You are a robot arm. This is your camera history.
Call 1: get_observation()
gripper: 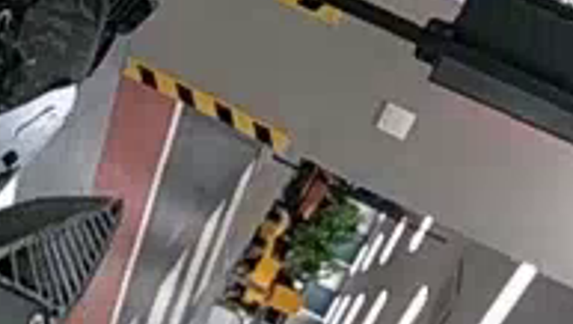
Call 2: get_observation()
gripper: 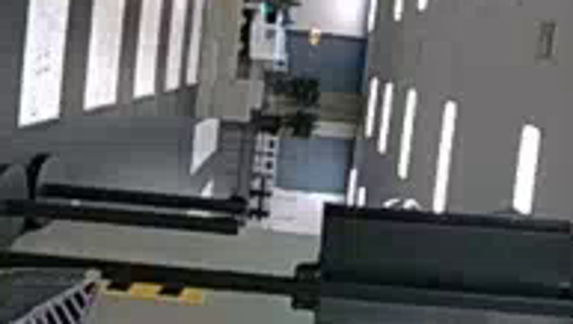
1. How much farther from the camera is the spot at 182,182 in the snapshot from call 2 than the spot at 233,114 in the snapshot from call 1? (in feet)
10.5 ft
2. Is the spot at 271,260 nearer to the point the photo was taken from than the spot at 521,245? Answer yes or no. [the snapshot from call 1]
No
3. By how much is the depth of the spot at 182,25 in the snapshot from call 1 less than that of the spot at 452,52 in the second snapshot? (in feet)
13.0 ft
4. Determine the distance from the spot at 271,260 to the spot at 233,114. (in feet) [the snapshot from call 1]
20.5 ft
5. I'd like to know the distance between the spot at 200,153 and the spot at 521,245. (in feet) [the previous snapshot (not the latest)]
9.0 ft
